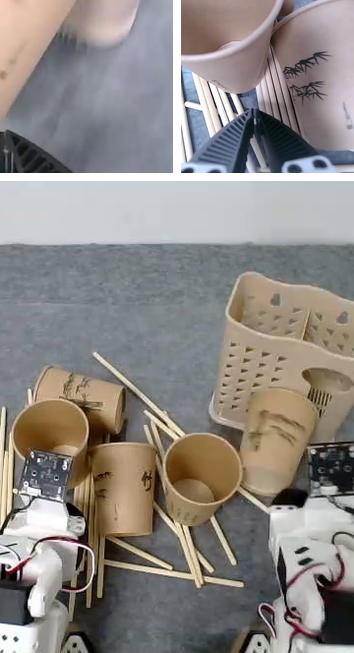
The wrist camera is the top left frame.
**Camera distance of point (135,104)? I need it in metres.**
0.216 metres

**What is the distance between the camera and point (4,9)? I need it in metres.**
0.122 metres

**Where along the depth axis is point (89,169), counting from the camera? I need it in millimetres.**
200 millimetres

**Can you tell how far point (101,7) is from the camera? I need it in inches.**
7.3 inches

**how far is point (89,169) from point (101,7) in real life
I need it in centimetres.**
8.4 centimetres

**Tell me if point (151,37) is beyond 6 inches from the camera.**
Yes

